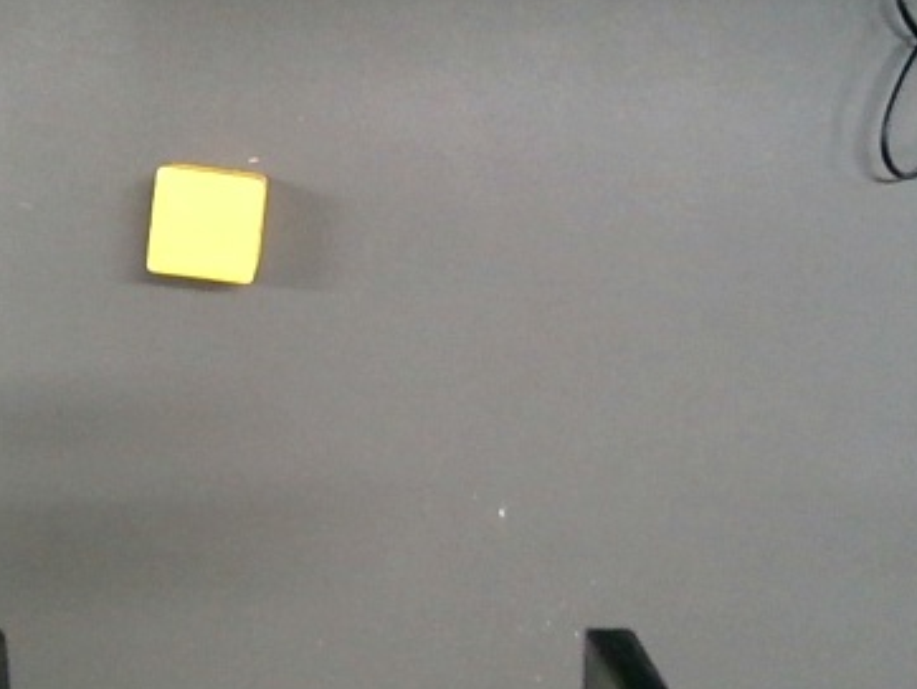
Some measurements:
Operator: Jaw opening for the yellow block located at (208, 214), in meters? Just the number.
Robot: 0.051
